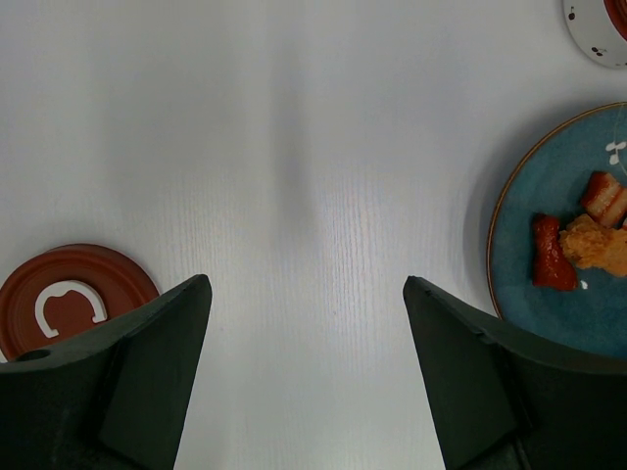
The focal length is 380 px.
Range to the red lid at column 68, row 303 (centimetres)?
27.6
how far away is pixel column 198, row 140 from the camera in this shot
(Unit: centimetres)
28.0
the depth at pixel column 159, row 380 (centimetres)?
9.9
Tell me the distance from the viewpoint to pixel column 511, row 34. (Unit: centimetres)
28.5
How far into the scene is pixel column 516, row 403, counting from the camera (centimetres)?
7.1
i need the depth for pixel column 210, row 446
(Unit: centimetres)
31.9
Estimate depth: pixel column 258, row 163. (Unit: centimetres)
28.6
Tell me if pixel column 573, row 43 is beyond 20 cm from the camera. (Y/N)
Y
